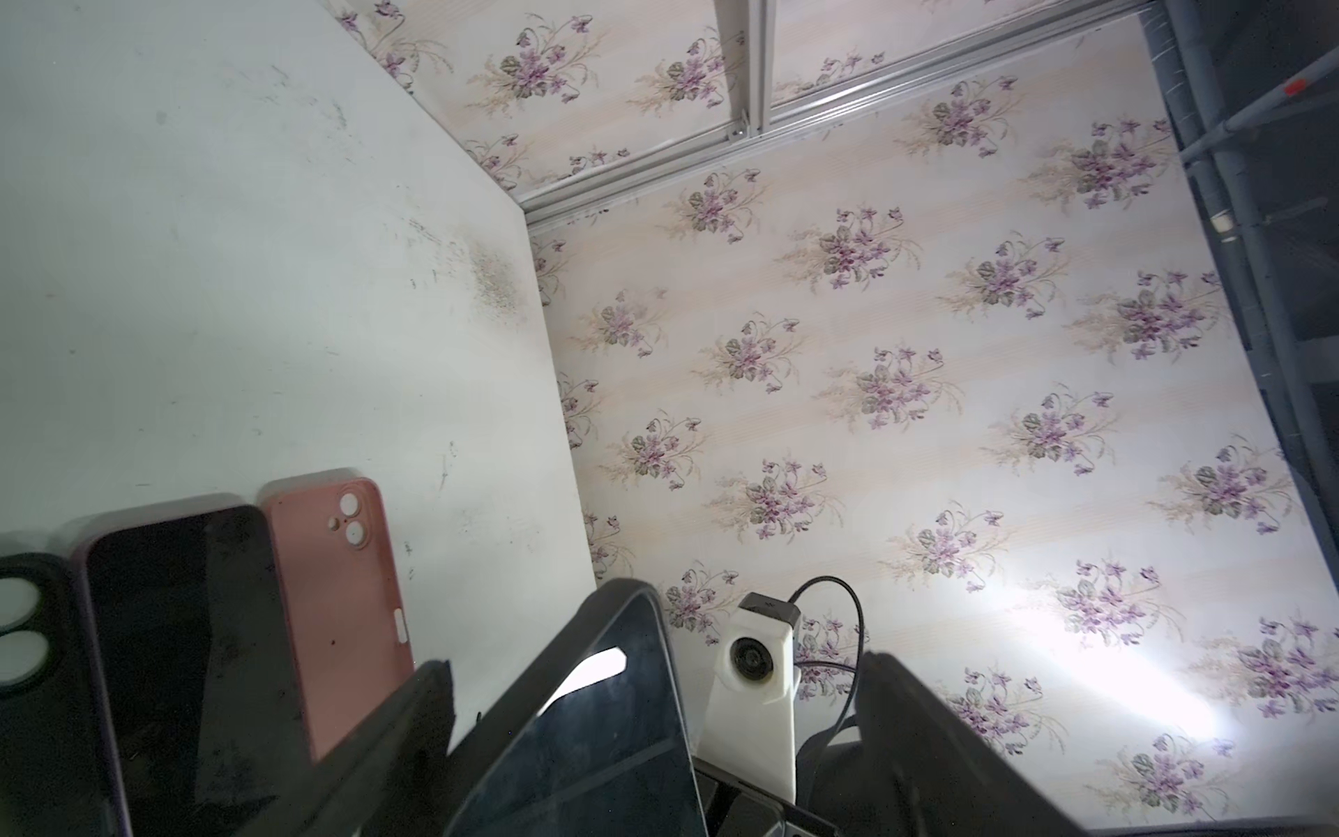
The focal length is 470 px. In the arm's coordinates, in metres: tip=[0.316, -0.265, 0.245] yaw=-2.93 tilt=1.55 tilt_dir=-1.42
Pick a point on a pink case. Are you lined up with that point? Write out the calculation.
Pink case: pixel (333, 602)
Going straight down, the gripper lands at: (593, 693)
Error right in the picture ≈ 0.071 m (measured in the arm's xy plane; from this camera angle, the point appears left of the landing spot)
Error up in the picture ≈ 0.132 m
Picture right, in the arm's axes = (cos(yaw), sin(yaw)) = (cos(-2.93), sin(-2.93)) = (-0.978, -0.210)
Picture up, in the arm's axes = (-sin(yaw), cos(yaw)) = (0.210, -0.978)
Move = error right * picture right + error up * picture up = 0.071 * (-0.978, -0.210) + 0.132 * (0.210, -0.978) = (-0.042, -0.144) m
Goal = tip + move = (0.316, -0.265) + (-0.042, -0.144) = (0.274, -0.409) m
Distance to move = sqrt((-0.042)^2 + (-0.144)^2) = 0.150 m
Lined up (within 0.02 m)? 0.150 >= 0.02, so no
